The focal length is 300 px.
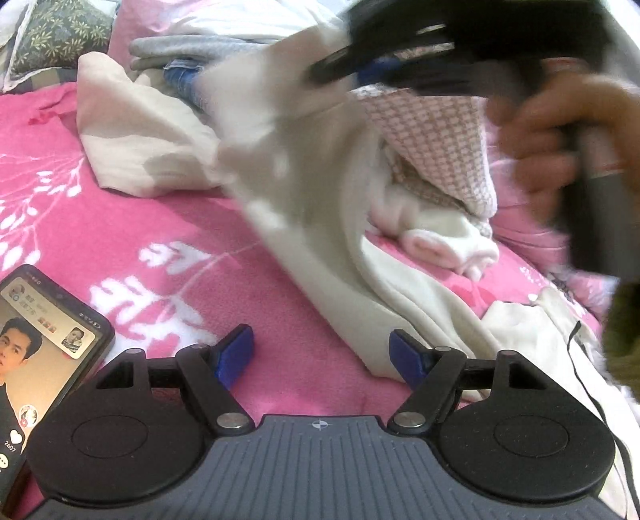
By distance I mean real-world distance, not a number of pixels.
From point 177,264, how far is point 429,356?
0.504ft

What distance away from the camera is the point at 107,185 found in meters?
0.195

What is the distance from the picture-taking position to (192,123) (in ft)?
0.829

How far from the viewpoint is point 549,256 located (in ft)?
2.075

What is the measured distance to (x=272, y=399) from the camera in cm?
13.1

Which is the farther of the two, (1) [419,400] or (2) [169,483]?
(1) [419,400]

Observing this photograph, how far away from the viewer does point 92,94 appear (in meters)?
0.215

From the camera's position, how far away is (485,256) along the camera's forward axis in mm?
405

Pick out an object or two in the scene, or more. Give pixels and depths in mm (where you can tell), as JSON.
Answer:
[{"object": "dark leaf-patterned pillow", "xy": [64, 31]}, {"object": "lit phone", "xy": [43, 352]}, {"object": "bright pink blanket", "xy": [168, 239], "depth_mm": 189}]

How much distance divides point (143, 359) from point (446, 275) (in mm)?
363

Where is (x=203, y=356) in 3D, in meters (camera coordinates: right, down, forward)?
(-0.042, 0.033, 0.097)

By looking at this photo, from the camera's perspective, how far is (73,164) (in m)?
0.200

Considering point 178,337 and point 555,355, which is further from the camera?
point 555,355

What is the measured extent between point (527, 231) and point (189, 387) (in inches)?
29.59

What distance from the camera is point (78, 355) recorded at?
89 millimetres

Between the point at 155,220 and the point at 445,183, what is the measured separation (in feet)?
1.018

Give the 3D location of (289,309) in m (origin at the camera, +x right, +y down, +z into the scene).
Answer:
(-0.021, 0.029, 0.191)

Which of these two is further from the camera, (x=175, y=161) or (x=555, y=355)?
(x=555, y=355)
